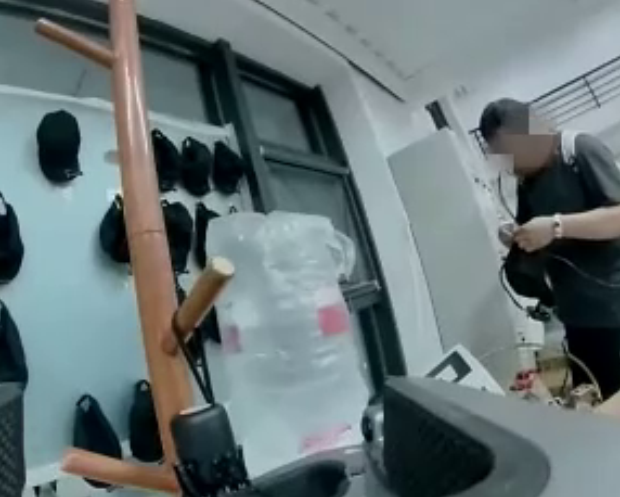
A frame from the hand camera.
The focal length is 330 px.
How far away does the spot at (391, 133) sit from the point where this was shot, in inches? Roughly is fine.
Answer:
96 in
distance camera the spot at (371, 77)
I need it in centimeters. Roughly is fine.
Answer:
256 cm
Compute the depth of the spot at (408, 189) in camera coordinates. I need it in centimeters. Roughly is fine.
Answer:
203 cm
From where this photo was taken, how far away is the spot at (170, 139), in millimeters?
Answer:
1222 mm
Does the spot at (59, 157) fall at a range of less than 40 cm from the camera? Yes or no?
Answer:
no
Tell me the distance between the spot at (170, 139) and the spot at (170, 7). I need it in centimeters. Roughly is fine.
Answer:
73 cm
